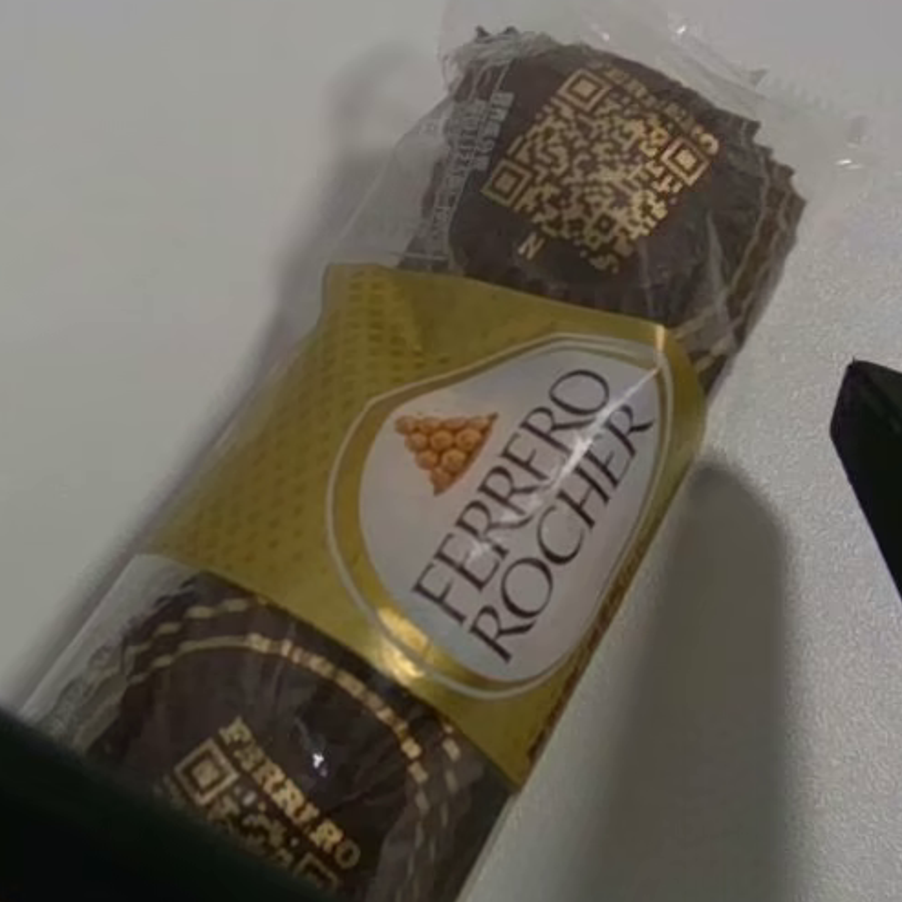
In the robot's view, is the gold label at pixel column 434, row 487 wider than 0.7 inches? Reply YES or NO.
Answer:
YES
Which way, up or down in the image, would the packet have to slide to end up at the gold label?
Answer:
up
